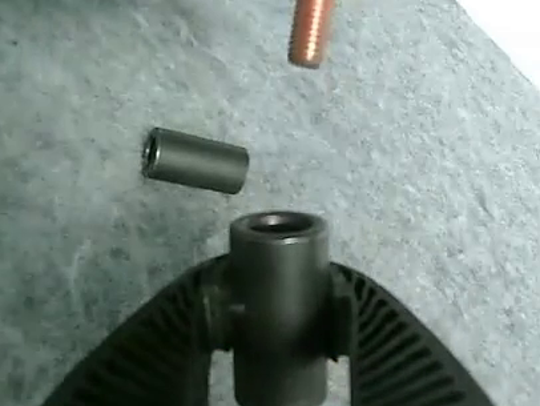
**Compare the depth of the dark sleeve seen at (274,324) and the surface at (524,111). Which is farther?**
surface at (524,111)

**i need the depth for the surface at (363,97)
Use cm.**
28.9

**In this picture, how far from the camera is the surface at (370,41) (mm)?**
323

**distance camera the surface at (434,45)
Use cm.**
36.2

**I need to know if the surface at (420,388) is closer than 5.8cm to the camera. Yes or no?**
No

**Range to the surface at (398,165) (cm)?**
27.1

